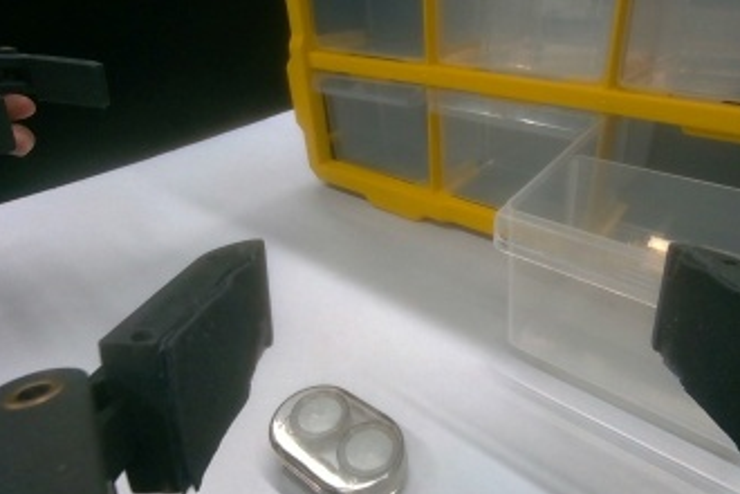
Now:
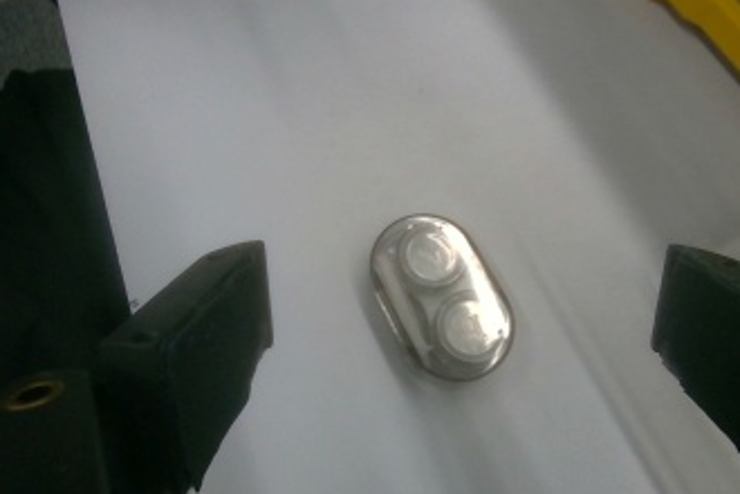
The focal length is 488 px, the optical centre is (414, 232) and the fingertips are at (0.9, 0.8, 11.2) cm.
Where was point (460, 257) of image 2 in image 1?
[342, 404]
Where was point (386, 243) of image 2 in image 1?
[280, 422]
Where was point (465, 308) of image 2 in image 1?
[358, 437]
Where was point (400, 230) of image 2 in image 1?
[287, 408]
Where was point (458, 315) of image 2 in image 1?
[355, 444]
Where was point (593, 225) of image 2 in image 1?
[441, 356]
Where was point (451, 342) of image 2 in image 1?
[356, 465]
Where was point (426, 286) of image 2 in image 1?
[322, 438]
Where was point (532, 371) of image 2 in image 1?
[438, 469]
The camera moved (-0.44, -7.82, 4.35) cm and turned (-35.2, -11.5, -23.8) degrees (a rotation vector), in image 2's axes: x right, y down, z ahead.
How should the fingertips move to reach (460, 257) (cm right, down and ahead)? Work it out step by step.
Same point in image 1: (342, 404)
Lens distortion: small
Without the rotation = (342, 404) rotated by (35.2, 11.5, 23.8) degrees = (442, 79)
Disparity in y = 79 - 257 = -178 px
Pixels from centre = 79 - 232 = -153 px
Depth = (focal length * move down - pixels from centre * move ahead) / disparity = (488 * (-7.82) - (-153) * 4.35) / (-178) = (-3816.16 - (-665.55)) / (-178) = -3150.61 / (-178) = 17.7 cm
Right of the camera = (x - centre x) * depth / focal length = (460 - 414) * 17.7 / 488 = 1.7 cm
Down from the camera = (y - centre y) * depth / focal length = (257 - 232) * 17.7 / 488 = 0.9 cm
From the fingertips = (right, down, depth) - fingertips = (1.7, 0.9, 17.7) - (0.9, 0.8, 11.2) = (0.8, 0.1, 6.5) cm
Between the fingers? no
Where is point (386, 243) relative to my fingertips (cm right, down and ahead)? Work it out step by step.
Same point in image 1: (280, 422)
Lens distortion: small
Without the rotation = (280, 422) rotated by (35.2, 11.5, 23.8) degrees = (383, 70)
Disparity in y = 70 - 243 = -173 px
Pixels from centre = 70 - 232 = -162 px
Depth = (focal length * move down - pixels from centre * move ahead) / disparity = (488 * (-7.82) - (-162) * 4.35) / (-173) = (-3816.16 - (-704.7)) / (-173) = -3111.46 / (-173) = 18.0 cm
Right of the camera = (x - centre x) * depth / focal length = (386 - 414) * 18.0 / 488 = -1.0 cm
Down from the camera = (y - centre y) * depth / focal length = (243 - 232) * 18.0 / 488 = 0.4 cm
From the fingertips = (right, down, depth) - fingertips = (-1.0, 0.4, 18.0) - (0.9, 0.8, 11.2) = (-1.9, -0.4, 6.8) cm
Between the fingers? no
